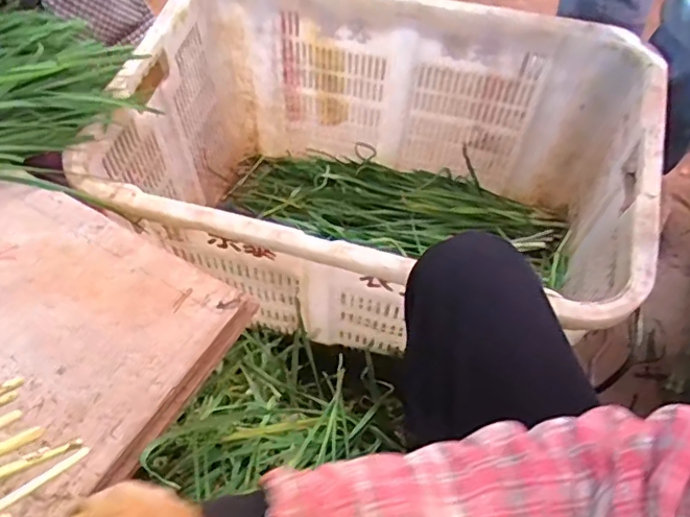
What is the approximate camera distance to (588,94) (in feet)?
2.870

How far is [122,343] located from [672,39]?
2.587ft

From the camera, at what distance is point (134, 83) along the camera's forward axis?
0.808 meters

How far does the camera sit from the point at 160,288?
1.820 feet

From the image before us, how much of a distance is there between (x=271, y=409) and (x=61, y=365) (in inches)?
8.45

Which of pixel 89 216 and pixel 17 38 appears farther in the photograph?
pixel 17 38

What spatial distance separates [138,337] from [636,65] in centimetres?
70.7

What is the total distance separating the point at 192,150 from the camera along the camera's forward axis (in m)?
1.002

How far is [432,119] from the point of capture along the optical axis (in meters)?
1.018

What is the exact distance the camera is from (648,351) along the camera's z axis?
962 millimetres

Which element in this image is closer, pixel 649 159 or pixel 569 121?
pixel 649 159

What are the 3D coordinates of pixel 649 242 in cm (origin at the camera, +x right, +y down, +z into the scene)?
(31.2, -1.4, 64.9)

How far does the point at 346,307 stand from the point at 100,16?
24.11 inches

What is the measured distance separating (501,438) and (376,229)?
0.634m

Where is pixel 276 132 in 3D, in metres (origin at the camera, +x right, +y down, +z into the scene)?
(-0.130, -0.231, 1.125)

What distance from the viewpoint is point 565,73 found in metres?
0.885

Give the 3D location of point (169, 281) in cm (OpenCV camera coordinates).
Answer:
(-16.9, 2.2, 56.4)

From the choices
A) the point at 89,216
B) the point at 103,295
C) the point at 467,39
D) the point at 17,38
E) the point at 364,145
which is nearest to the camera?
the point at 103,295

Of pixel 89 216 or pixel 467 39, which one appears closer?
pixel 89 216

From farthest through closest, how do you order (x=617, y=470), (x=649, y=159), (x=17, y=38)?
(x=649, y=159) > (x=17, y=38) > (x=617, y=470)

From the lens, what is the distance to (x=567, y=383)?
516mm

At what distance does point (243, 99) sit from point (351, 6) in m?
0.277

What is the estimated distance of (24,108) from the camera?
63.6cm
